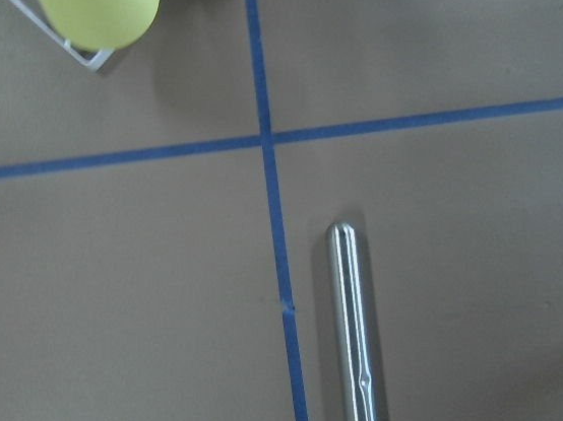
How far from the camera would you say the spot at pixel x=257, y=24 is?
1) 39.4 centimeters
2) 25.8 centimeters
1
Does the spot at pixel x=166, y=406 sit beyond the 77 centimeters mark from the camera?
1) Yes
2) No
2
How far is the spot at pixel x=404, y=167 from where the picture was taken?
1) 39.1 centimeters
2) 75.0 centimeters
1
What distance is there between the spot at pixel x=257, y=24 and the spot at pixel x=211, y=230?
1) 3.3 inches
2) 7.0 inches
2
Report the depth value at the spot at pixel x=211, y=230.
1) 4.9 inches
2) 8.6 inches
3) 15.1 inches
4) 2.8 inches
3
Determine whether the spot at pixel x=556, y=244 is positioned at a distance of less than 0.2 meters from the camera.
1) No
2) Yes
1
